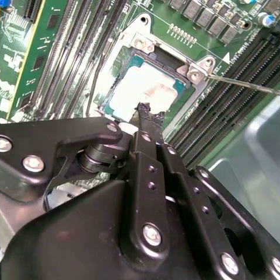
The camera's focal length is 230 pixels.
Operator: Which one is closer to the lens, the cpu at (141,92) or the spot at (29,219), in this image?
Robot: spot at (29,219)
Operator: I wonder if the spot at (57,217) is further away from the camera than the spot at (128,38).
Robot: No
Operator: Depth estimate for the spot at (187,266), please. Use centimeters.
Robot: 6.8
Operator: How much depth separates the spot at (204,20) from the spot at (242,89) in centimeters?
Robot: 3.2
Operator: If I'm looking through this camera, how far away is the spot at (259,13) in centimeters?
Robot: 15.5
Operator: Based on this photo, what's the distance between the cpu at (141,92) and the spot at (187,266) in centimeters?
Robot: 13.2
